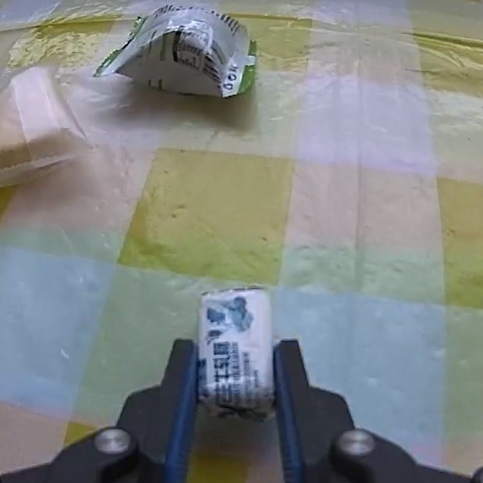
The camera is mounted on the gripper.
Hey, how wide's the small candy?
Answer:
About 19 millimeters
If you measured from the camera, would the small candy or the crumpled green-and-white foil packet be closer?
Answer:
The small candy
